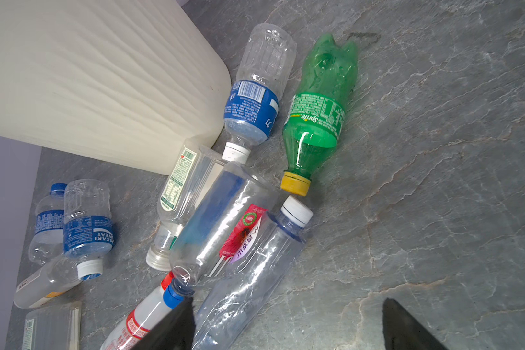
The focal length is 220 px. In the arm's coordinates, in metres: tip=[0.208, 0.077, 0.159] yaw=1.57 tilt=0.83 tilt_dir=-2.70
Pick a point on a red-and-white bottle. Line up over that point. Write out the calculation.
Red-and-white bottle: at (134, 326)
Spot straight below the gripper: (347, 275)
Offset right in the image ~ -0.259 m
Offset up in the image ~ -0.062 m
Image right, in the arm's axes = (cos(yaw), sin(yaw)) = (cos(1.57), sin(1.57)) = (0.001, 1.000)
Image up, in the arm's axes = (-sin(yaw), cos(yaw)) = (-1.000, 0.001)
Move = offset right * image right + offset up * image up = -0.259 * (0.001, 1.000) + (-0.062) * (-1.000, 0.001) = (0.062, -0.259) m
New position = tip + move = (0.208, 0.077) + (0.062, -0.259) = (0.270, -0.182) m
Length of the move = sqrt(0.062**2 + (-0.259)**2) = 0.266 m
Lined up before moving (within 0.02 m)? 0.266 >= 0.02, so no
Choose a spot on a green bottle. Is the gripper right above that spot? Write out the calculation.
Green bottle: at (320, 110)
Spot straight below the gripper: (347, 275)
Offset right in the image ~ -0.003 m
Offset up in the image ~ 0.147 m
Image right, in the arm's axes = (cos(yaw), sin(yaw)) = (cos(1.57), sin(1.57)) = (0.001, 1.000)
Image up, in the arm's axes = (-sin(yaw), cos(yaw)) = (-1.000, 0.001)
Move = offset right * image right + offset up * image up = -0.003 * (0.001, 1.000) + 0.147 * (-1.000, 0.001) = (-0.147, -0.003) m
New position = tip + move = (0.208, 0.077) + (-0.147, -0.003) = (0.061, 0.074) m
Length of the move = sqrt((-0.147)**2 + (-0.003)**2) = 0.147 m
Lined up (within 0.02 m)? 0.147 >= 0.02, so no
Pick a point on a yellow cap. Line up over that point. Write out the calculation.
Yellow cap: at (296, 183)
Spot straight below the gripper: (347, 275)
Offset right in the image ~ -0.036 m
Offset up in the image ~ 0.086 m
Image right, in the arm's axes = (cos(yaw), sin(yaw)) = (cos(1.57), sin(1.57)) = (0.001, 1.000)
Image up, in the arm's axes = (-sin(yaw), cos(yaw)) = (-1.000, 0.001)
Move = offset right * image right + offset up * image up = -0.036 * (0.001, 1.000) + 0.086 * (-1.000, 0.001) = (-0.086, -0.036) m
New position = tip + move = (0.208, 0.077) + (-0.086, -0.036) = (0.122, 0.041) m
Length of the move = sqrt((-0.086)**2 + (-0.036)**2) = 0.093 m
Lined up before moving (within 0.02 m)? 0.093 >= 0.02, so no
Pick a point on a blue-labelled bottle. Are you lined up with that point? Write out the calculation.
Blue-labelled bottle: at (87, 232)
Spot straight below the gripper: (347, 275)
Offset right in the image ~ -0.401 m
Offset up in the image ~ 0.052 m
Image right, in the arm's axes = (cos(yaw), sin(yaw)) = (cos(1.57), sin(1.57)) = (0.001, 1.000)
Image up, in the arm's axes = (-sin(yaw), cos(yaw)) = (-1.000, 0.001)
Move = offset right * image right + offset up * image up = -0.401 * (0.001, 1.000) + 0.052 * (-1.000, 0.001) = (-0.052, -0.401) m
New position = tip + move = (0.208, 0.077) + (-0.052, -0.401) = (0.156, -0.324) m
Length of the move = sqrt((-0.052)**2 + (-0.401)**2) = 0.404 m
Lined up (within 0.02 m)? 0.404 >= 0.02, so no
